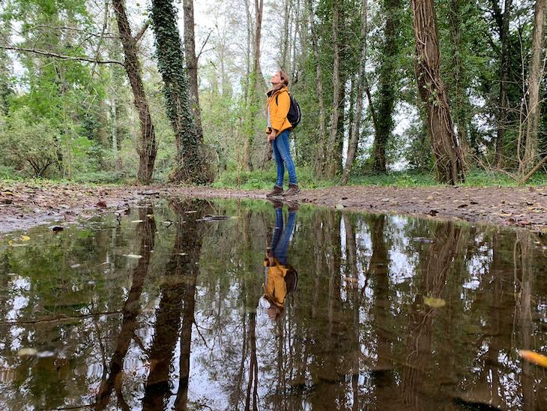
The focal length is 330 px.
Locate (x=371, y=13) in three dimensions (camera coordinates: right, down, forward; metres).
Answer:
(3.70, -7.25, 12.68)

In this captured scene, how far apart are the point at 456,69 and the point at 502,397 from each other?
14018mm

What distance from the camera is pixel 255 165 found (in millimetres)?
21328

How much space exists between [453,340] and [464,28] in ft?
48.7

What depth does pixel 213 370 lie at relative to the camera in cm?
86

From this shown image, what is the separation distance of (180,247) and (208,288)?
0.82 m

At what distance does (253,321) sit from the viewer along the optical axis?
44.8 inches

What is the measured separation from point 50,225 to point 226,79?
25.2m

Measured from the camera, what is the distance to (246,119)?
1081 cm

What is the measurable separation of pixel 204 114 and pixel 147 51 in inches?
169

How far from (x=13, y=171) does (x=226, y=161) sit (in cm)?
1149

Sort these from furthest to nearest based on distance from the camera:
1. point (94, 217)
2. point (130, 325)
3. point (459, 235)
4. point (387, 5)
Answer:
point (387, 5) > point (94, 217) > point (459, 235) > point (130, 325)

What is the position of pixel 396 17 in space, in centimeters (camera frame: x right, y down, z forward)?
(501, -762, 1359)

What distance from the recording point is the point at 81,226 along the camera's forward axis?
293 centimetres

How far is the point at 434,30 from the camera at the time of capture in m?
6.96

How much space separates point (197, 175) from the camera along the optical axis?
11.0 meters

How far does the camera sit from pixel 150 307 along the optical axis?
3.96 feet

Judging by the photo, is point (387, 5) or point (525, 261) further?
point (387, 5)

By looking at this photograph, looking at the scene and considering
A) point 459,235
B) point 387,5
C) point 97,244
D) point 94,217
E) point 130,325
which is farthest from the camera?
point 387,5

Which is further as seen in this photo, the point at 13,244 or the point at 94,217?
the point at 94,217

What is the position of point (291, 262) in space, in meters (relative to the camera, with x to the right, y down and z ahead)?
(0.10, 0.32, 1.87)

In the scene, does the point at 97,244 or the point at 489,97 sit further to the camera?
the point at 489,97

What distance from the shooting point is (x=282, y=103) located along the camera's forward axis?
5965 mm
